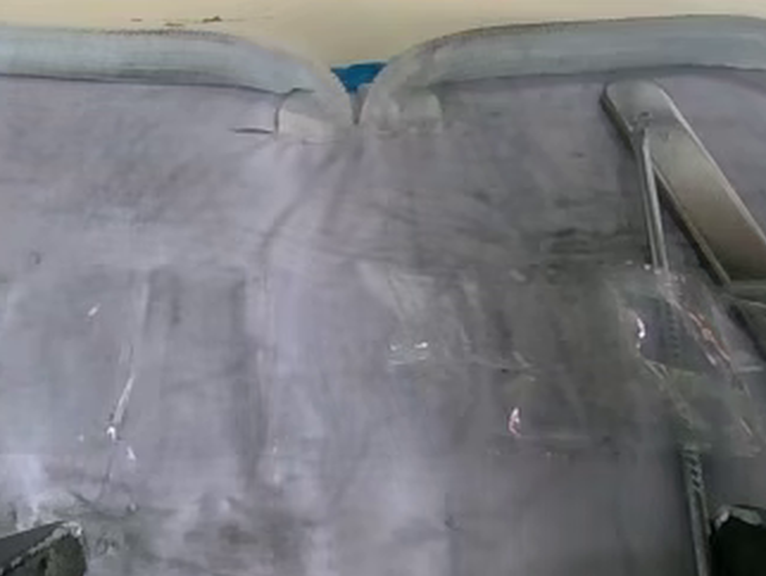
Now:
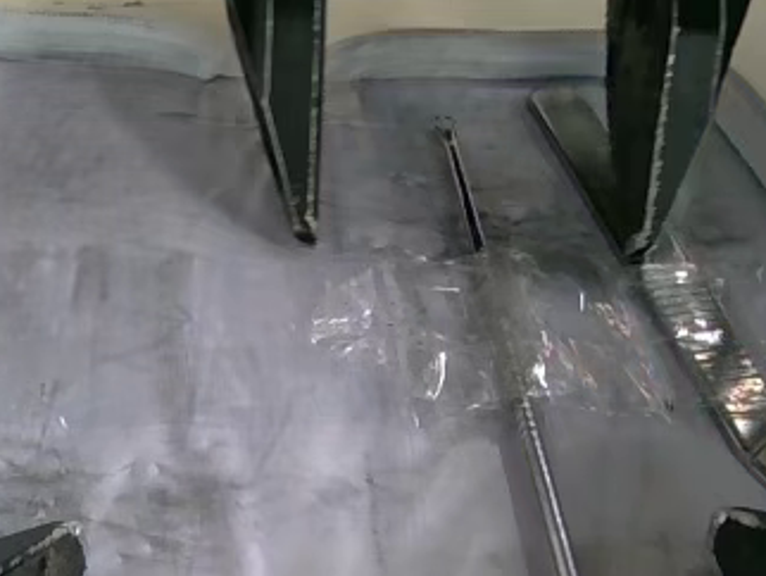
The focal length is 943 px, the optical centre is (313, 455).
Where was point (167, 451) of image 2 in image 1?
[238, 484]
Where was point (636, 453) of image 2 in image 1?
[740, 492]
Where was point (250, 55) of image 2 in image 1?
moved
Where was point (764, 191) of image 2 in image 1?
out of view
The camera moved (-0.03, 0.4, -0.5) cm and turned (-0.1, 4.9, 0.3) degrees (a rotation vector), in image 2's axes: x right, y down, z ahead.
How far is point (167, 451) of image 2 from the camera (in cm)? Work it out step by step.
Same point in image 1: (238, 484)
Lens distortion: small
With the camera's turn undone = (238, 484) rotated by (0.1, -4.9, -0.3) degrees = (156, 483)
Parallax in y = 483 − 451 = 32 px
Pixels from centre = 483 − 455 = 28 px
Depth = (focal length × move down − pixels from centre × move ahead) ÷ parallax = (943 × 0.4 − 28 × (-0.5)) ÷ 32 = (377.2 − (-14)) ÷ 32 = 391.2 ÷ 32 = 12.2 cm
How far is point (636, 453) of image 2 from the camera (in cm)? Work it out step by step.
Same point in image 1: (740, 492)
Lens distortion: small
With the camera's turn undone = (740, 492) rotated by (0.1, -4.9, -0.3) degrees = (646, 487)
Parallax in y = 487 − 453 = 34 px
Pixels from centre = 487 − 455 = 32 px
Depth = (focal length × move down − pixels from centre × move ahead) ÷ parallax = (943 × 0.4 − 32 × (-0.5)) ÷ 34 = (377.2 − (-16)) ÷ 34 = 393.2 ÷ 34 = 11.6 cm
